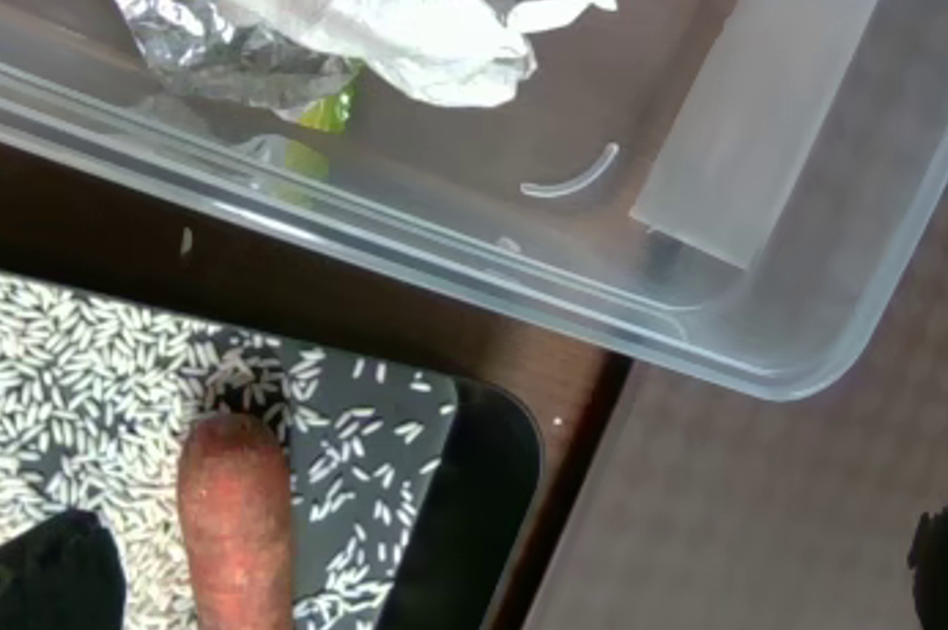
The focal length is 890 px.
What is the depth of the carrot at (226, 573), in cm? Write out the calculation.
Real span ≈ 2.3 cm
Edge pixels: (193, 575), (289, 571)
Span in the image = √((289 − 193)² + (575 − 571)²) = 96 px
Distance = focal length × real span ÷ span in the image = 890 × 2.3 ÷ 96 = 21.3 cm
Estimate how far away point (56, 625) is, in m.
0.083
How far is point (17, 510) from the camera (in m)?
0.219
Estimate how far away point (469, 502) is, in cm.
26.7
